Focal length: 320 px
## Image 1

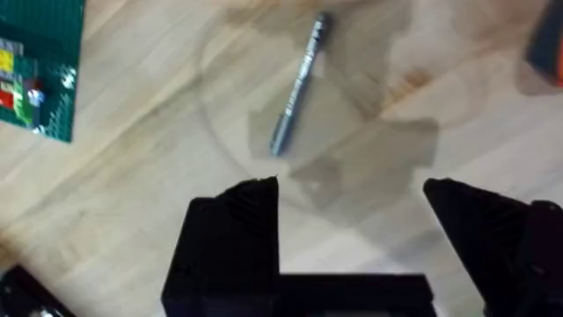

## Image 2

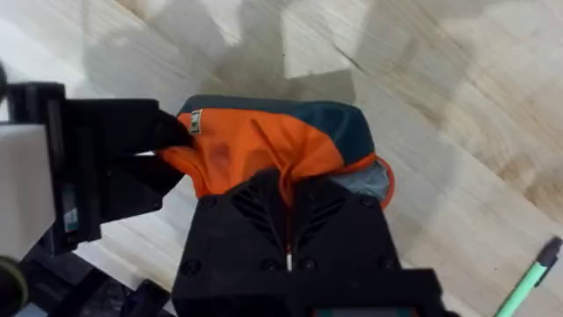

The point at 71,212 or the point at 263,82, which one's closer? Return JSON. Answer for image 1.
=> {"estimate": "point at 263,82"}
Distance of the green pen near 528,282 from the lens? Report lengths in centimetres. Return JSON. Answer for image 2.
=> {"estimate_cm": 34.5}
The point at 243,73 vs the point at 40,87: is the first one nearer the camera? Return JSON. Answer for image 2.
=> {"estimate": false}
